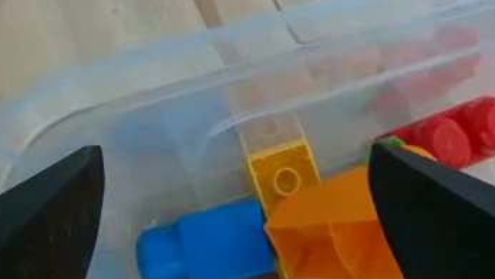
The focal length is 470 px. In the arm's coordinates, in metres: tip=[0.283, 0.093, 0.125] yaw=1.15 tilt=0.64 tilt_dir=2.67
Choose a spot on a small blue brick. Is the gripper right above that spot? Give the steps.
Small blue brick: pixel (208, 251)
Going straight down, the gripper lands at: (216, 200)
Gap right in the image ~ -0.005 m
Gap up in the image ~ -0.023 m
Image right, in the arm's axes = (cos(yaw), sin(yaw)) = (cos(1.15), sin(1.15)) = (0.408, 0.913)
Image up, in the arm's axes = (-sin(yaw), cos(yaw)) = (-0.913, 0.408)
Move = gap right * image right + gap up * image up = -0.005 * (0.408, 0.913) + (-0.023) * (-0.913, 0.408) = (0.019, -0.014) m
Goal = tip + move = (0.283, 0.093) + (0.019, -0.014) = (0.302, 0.079) m
Length of the move = sqrt(0.019**2 + (-0.014)**2) = 0.024 m
Lined up (within 0.02 m)? 0.024 >= 0.02, so no
